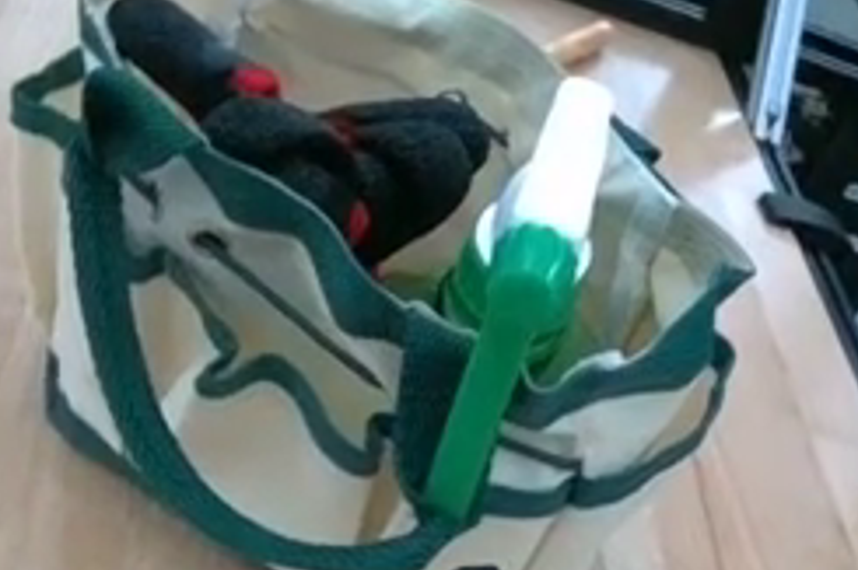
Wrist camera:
Since the green spray bottle won't move, the beige gardening bag seen at (x=288, y=428) must go to the right in the image to meet it.
Sliding the green spray bottle over to the beige gardening bag seen at (x=288, y=428) would move it in the image in this vertical direction: down.
